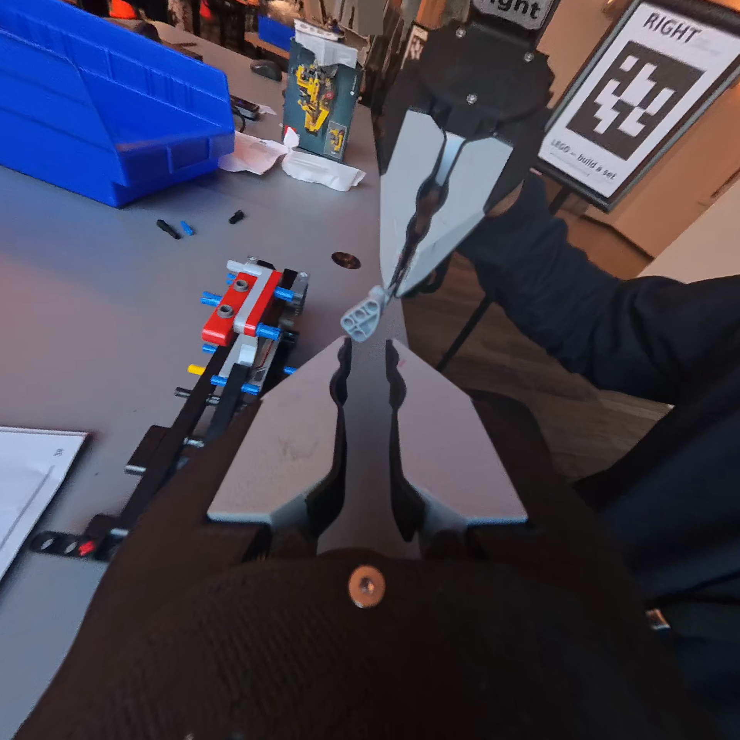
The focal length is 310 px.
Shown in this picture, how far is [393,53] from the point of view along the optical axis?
269.3cm

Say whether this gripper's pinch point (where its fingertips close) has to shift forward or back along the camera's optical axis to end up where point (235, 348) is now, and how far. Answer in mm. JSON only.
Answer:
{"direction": "forward", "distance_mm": 32}

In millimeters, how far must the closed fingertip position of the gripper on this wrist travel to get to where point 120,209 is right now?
302

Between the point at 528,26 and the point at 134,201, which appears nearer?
the point at 528,26

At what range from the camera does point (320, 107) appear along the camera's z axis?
560mm

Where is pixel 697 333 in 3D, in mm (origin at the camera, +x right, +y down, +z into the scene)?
(290, -32, 275)

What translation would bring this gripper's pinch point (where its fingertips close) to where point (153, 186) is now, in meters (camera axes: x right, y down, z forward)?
(-0.218, -0.170, 0.161)

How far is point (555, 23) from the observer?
399.2 centimetres

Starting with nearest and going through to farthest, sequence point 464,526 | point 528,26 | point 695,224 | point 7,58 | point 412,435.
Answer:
point 464,526, point 412,435, point 528,26, point 7,58, point 695,224

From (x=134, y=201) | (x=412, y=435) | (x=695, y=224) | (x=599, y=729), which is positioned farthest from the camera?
(x=695, y=224)

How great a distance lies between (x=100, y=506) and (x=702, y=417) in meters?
0.361

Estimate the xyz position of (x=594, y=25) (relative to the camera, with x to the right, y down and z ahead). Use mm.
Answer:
(2841, -4357, 3928)

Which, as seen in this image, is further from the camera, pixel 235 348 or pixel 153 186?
pixel 153 186

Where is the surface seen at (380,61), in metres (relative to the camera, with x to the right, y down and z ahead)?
(0.070, -1.968, 1.981)

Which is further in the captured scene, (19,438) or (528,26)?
(528,26)

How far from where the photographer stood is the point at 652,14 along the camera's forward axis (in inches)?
22.54

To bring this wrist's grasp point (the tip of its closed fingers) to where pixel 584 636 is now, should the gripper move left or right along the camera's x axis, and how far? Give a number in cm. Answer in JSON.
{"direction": "right", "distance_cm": 3.1}

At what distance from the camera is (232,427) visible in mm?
85

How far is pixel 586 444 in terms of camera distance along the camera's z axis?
4.886 feet

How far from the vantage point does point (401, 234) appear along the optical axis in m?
0.166

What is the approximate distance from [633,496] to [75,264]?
0.428 metres

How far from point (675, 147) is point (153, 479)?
685.8cm

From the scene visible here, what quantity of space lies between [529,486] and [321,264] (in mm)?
318

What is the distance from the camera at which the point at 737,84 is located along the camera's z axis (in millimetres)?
3887

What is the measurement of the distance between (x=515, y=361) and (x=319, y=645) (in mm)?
1919

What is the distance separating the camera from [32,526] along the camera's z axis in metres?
0.125

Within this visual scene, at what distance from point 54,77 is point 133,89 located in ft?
0.730
